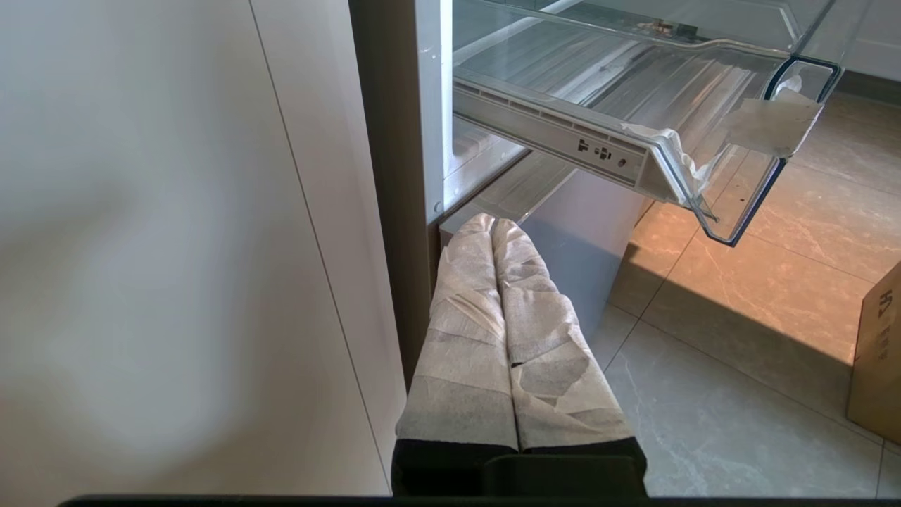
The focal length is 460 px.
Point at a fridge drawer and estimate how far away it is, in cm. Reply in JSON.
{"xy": [580, 82], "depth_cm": 52.8}
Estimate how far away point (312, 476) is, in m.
0.527
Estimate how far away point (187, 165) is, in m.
0.246
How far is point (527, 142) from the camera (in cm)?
40.9
